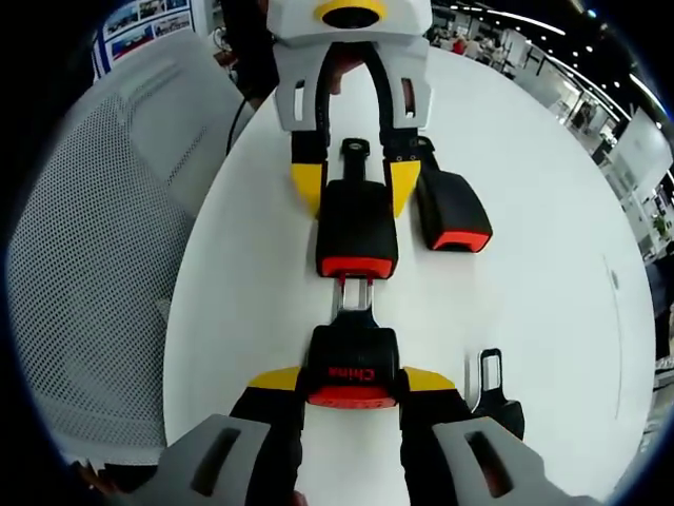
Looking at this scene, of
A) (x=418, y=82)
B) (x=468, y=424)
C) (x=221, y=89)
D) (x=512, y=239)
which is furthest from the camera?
(x=221, y=89)

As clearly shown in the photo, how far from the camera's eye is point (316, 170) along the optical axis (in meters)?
0.14

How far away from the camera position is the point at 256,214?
0.18 meters

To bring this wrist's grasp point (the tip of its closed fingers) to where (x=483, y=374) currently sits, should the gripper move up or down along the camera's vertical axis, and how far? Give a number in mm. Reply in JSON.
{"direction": "down", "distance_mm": 20}

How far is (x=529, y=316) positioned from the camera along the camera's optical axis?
0.15m

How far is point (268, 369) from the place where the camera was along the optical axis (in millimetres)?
130

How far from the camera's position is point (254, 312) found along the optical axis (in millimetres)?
147

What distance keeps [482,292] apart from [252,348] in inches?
7.17

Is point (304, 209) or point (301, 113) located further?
point (304, 209)

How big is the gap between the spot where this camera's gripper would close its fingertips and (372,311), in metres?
0.04

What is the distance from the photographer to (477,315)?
0.492 ft

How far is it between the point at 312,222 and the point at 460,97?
1.564ft

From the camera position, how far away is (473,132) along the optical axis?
273mm

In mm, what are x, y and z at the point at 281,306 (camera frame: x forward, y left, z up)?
(150, 44, -32)

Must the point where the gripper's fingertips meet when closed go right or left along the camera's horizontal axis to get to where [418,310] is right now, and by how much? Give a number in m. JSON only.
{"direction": "right", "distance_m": 0.049}

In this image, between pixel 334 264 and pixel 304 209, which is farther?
pixel 304 209

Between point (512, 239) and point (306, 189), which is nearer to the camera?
point (306, 189)

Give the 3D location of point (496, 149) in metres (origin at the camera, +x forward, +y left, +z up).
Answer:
(0.259, -0.240, 0.176)

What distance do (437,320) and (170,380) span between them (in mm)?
214

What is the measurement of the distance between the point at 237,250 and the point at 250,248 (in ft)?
0.04

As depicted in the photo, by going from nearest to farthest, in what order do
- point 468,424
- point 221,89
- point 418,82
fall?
point 468,424, point 418,82, point 221,89

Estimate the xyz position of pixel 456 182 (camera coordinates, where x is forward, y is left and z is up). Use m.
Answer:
(0.171, -0.099, 0.069)

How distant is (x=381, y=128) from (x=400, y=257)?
0.320ft

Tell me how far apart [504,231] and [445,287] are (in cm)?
10.6

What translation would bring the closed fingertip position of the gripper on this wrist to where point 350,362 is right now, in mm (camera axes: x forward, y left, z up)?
(-17, 1, 9)

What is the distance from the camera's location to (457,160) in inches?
9.07

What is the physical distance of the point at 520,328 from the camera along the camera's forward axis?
0.474 feet
